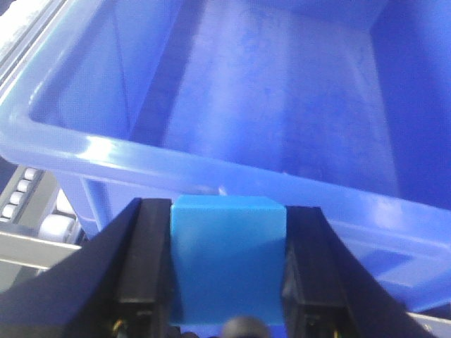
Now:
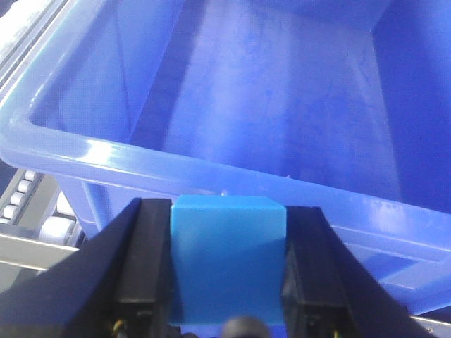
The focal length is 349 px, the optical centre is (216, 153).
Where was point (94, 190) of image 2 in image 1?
[93, 187]
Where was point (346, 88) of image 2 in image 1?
[344, 87]
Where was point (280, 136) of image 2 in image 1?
[279, 134]
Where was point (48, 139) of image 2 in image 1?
[48, 135]
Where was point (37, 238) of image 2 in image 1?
[37, 236]
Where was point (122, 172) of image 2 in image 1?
[122, 168]
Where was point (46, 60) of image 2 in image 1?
[46, 57]
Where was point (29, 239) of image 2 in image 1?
[29, 236]
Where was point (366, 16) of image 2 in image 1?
[364, 15]
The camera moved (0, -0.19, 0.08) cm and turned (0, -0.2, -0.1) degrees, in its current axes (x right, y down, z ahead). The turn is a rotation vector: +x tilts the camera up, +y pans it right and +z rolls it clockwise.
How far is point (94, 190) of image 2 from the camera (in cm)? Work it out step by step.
Same point in image 1: (93, 187)
Lens distortion: small
Corrected for the turn = (93, 187) rotated by (0, 0.2, 0.1) degrees = (94, 187)
Shift in y = 187 - 190 = -3 px, too small to triangulate
Estimated depth: about 21.7 cm
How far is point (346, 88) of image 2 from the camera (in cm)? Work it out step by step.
Same point in image 1: (344, 87)
Lens distortion: small
Corrected for the turn = (344, 87) rotated by (0, 0.2, 0.1) degrees = (345, 87)
Shift in x = 345 - 346 = -1 px, too small to triangulate
Estimated depth: about 49.4 cm
